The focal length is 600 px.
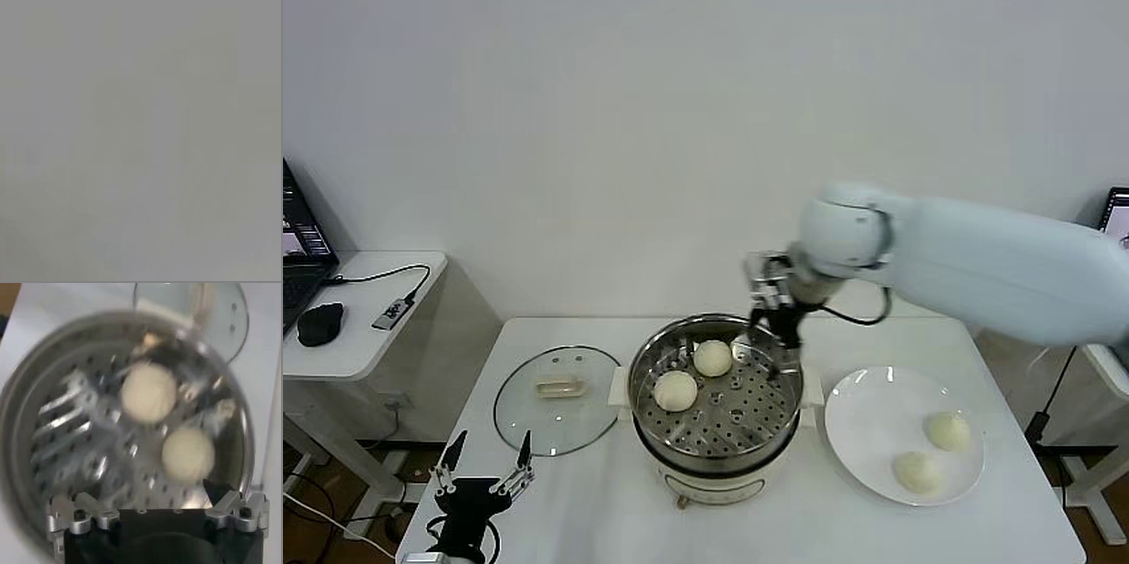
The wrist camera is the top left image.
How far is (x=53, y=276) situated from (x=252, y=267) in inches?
9.33

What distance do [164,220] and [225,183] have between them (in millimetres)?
83

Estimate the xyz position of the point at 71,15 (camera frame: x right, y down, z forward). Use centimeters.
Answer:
(-7.7, -13.9, 66.7)

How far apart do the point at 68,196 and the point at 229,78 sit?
229mm

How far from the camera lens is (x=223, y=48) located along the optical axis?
66.3 centimetres

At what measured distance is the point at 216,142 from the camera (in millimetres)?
678

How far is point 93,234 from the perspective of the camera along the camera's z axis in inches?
27.65

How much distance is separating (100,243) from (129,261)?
40 mm

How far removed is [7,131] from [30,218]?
106mm

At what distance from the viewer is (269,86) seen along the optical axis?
26.22 inches

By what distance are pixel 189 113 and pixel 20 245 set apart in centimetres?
25.5

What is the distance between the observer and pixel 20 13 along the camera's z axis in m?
0.669

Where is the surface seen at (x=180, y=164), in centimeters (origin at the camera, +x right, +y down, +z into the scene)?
(4.5, 2.7, 68.4)

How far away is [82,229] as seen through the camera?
70.2 centimetres

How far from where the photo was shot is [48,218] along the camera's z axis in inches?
27.69

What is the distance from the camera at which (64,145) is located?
0.689m

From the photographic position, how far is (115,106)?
67.8 centimetres

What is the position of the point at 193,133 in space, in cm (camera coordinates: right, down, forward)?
(5.9, -0.8, 67.8)
